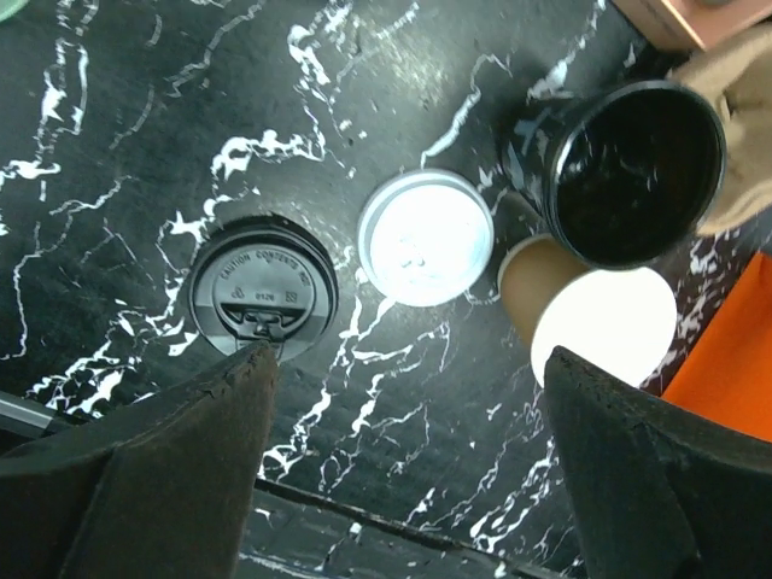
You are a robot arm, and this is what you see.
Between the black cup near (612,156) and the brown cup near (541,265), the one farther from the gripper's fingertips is the black cup.
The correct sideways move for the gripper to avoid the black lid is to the right.
